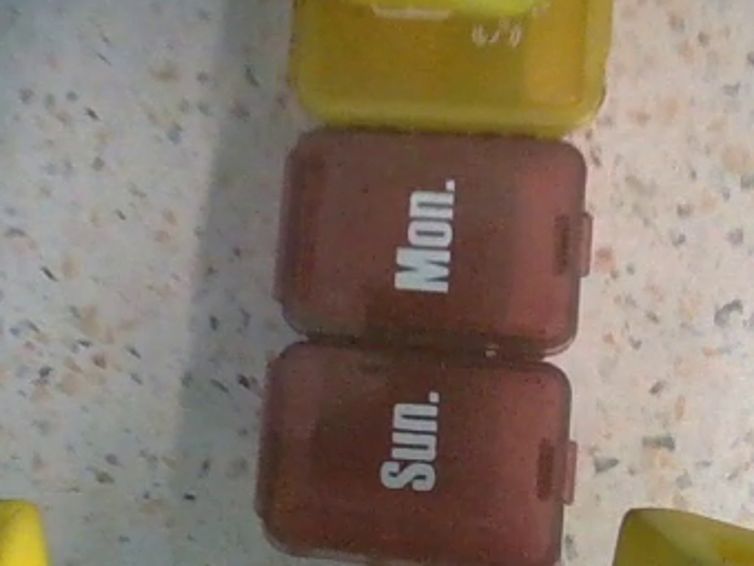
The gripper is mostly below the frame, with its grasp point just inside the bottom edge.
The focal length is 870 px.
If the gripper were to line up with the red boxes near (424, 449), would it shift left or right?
Right
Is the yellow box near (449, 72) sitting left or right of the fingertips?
Right
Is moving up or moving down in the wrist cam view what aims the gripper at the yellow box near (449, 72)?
Up
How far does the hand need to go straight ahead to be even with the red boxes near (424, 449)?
About 0.8 inches
